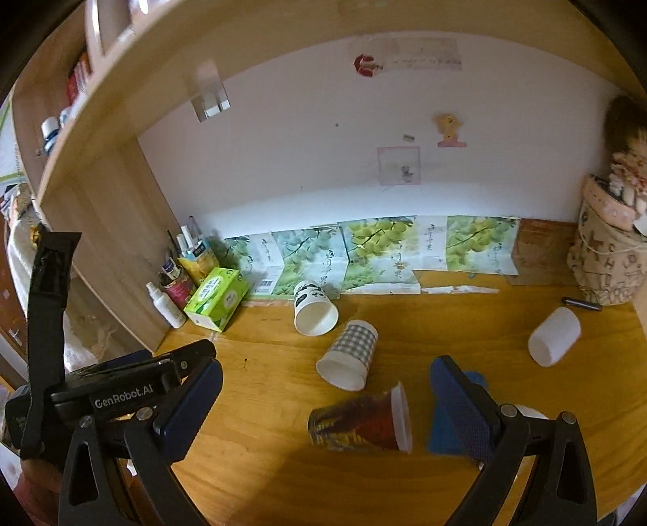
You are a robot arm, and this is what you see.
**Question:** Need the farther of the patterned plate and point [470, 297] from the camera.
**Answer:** patterned plate not visible

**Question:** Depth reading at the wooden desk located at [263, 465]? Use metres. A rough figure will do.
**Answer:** 0.27

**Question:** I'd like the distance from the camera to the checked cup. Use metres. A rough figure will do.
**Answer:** 0.30

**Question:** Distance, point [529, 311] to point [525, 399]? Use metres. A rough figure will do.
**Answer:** 0.17

